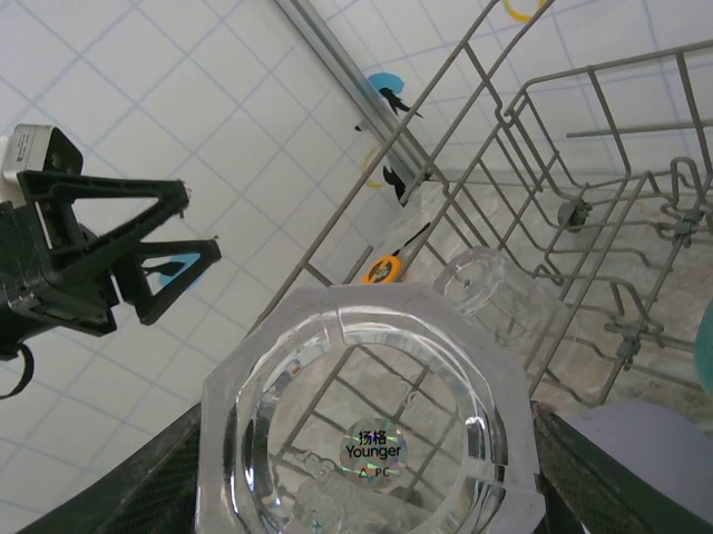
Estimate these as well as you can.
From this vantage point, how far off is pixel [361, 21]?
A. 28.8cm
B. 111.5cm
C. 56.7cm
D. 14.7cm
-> C.
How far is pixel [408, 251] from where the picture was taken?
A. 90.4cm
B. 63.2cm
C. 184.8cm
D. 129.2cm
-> B.
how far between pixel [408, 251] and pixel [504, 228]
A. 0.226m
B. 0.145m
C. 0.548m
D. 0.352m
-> B.
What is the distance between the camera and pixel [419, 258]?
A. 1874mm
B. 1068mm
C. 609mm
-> C.
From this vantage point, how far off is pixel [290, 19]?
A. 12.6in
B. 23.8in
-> B.
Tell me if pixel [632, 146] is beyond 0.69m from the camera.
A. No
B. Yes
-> A.
